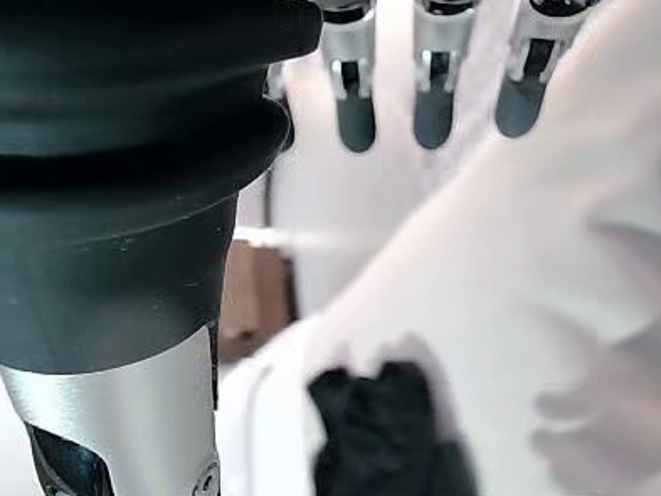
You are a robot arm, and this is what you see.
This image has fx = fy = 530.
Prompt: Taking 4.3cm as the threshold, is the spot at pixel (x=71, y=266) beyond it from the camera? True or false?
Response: true

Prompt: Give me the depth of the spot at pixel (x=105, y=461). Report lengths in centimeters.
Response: 7.1cm

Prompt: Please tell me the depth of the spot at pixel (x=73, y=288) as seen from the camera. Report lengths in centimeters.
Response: 6.2cm

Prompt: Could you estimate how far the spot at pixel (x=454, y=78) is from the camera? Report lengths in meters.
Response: 0.159m

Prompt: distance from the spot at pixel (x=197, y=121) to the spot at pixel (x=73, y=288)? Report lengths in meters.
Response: 0.024m

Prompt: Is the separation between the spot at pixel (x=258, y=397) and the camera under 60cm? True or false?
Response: false

